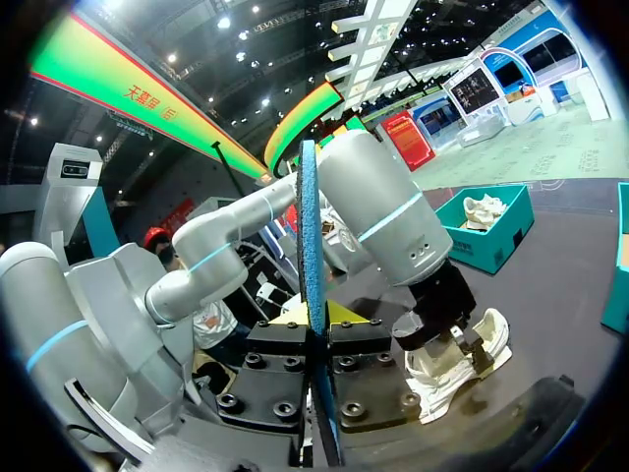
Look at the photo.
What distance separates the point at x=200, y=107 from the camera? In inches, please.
194.7 in.

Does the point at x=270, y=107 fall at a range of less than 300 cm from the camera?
No.

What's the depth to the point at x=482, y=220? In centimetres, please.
59.7 cm.

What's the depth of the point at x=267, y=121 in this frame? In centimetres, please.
737.0 cm.

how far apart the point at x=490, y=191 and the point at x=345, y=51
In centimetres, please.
727.4 cm.

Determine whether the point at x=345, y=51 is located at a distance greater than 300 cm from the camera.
Yes.

